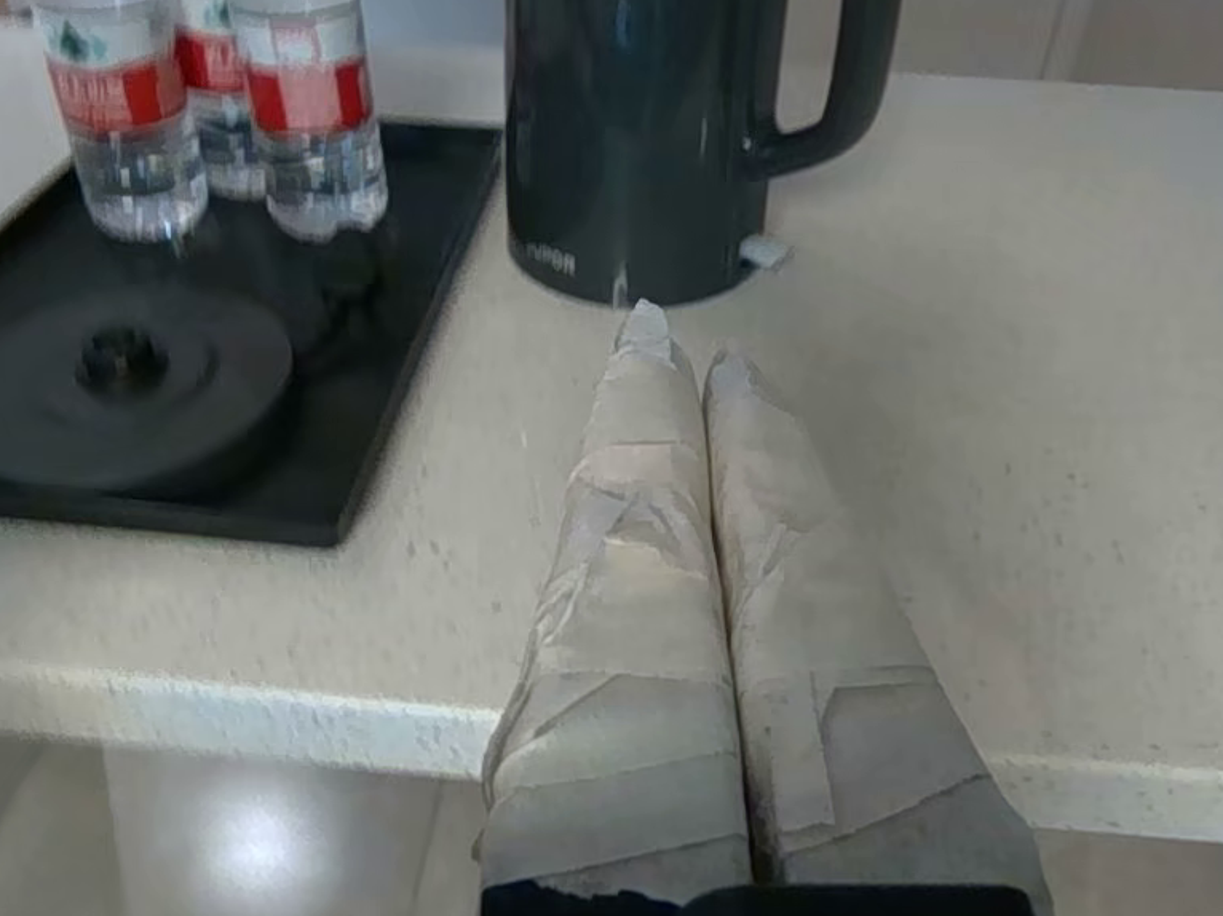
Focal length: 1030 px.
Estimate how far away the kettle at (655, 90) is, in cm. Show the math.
Real size ≈ 17.2 cm
Opposite edges: (506, 90), (883, 90)
Size in pixels = 883 − 506 = 377 px
Distance from the camera = focal length × real size ÷ size in pixels = 1030 × 17.2 ÷ 377 = 47.0 cm
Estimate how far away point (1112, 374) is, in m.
0.47
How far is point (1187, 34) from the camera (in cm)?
149.8
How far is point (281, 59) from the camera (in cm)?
48.7
